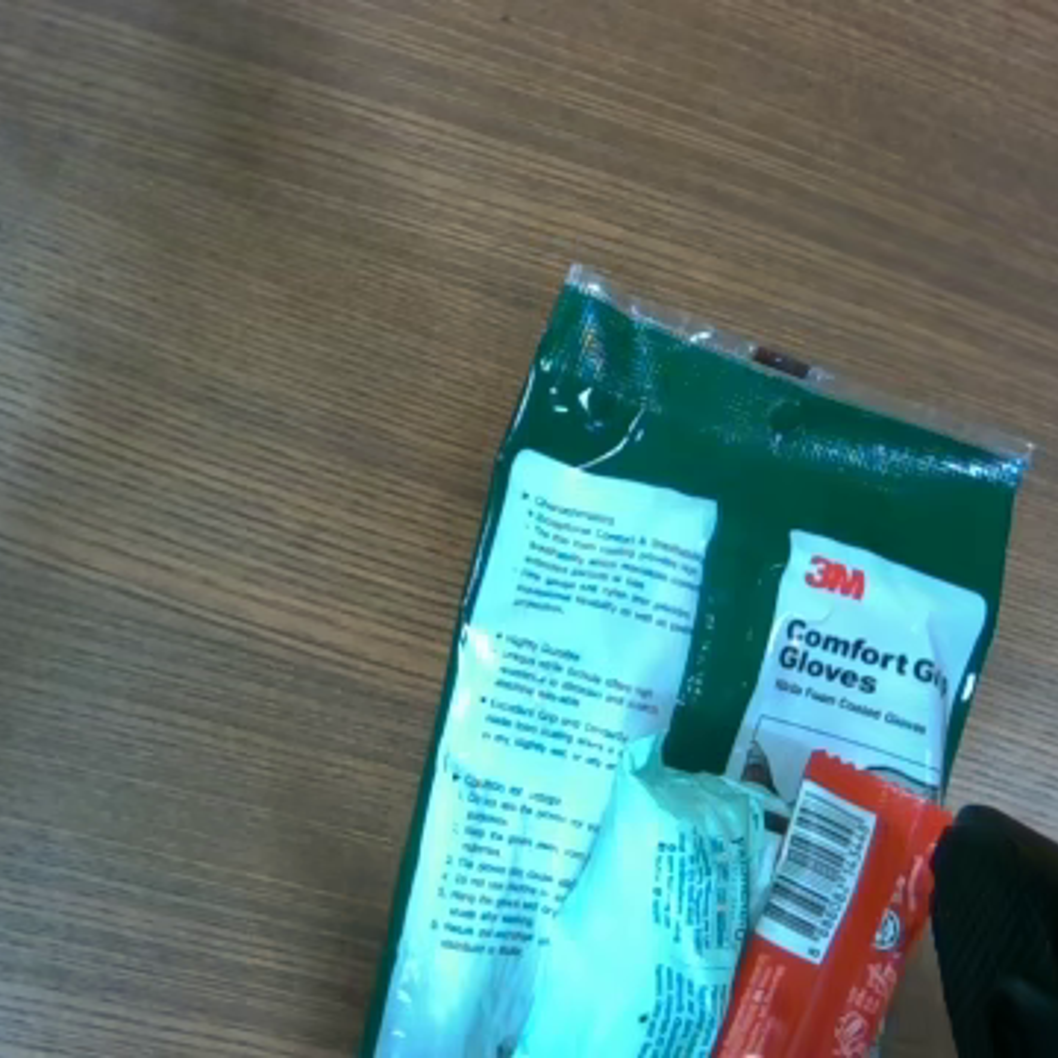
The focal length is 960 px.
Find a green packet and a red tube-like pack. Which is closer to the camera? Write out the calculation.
Green packet: at (739, 577), depth ≈ 23.1 cm
Red tube-like pack: at (850, 900), depth ≈ 18.8 cm
Compare the depths: 18.8 < 23.1
Closer to the camera: red tube-like pack
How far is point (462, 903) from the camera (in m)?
0.211
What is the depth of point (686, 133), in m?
0.258
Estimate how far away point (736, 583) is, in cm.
23.0
